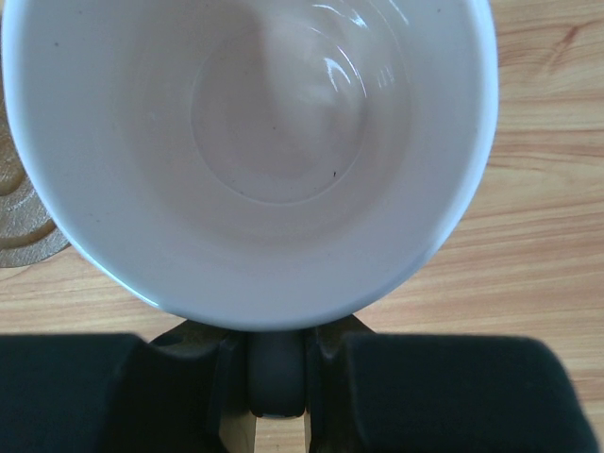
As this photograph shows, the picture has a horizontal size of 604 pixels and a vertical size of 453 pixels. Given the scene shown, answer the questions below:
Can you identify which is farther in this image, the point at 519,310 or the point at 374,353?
the point at 519,310

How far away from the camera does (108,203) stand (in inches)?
3.32

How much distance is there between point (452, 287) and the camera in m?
0.182

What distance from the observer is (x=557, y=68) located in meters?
0.153

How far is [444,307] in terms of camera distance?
0.609 feet

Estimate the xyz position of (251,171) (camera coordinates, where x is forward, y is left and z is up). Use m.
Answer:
(0.142, 0.018, 0.020)

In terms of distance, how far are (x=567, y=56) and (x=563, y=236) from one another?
8.0 cm

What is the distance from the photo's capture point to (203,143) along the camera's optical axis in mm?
135

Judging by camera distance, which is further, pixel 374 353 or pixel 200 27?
pixel 200 27

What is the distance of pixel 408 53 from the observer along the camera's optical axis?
96 millimetres

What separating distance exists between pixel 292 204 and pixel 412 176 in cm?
5.3

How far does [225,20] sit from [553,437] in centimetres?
13.9

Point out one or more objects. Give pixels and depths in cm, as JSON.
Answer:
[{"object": "pale pink cup", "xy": [250, 152], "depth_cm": 14.2}]

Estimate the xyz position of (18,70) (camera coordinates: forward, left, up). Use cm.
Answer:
(7.0, 5.4, 2.9)

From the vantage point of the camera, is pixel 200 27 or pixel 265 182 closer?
pixel 200 27

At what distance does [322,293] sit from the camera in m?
0.084

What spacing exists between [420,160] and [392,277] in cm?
3.2

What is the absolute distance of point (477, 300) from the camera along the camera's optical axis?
18.4 cm
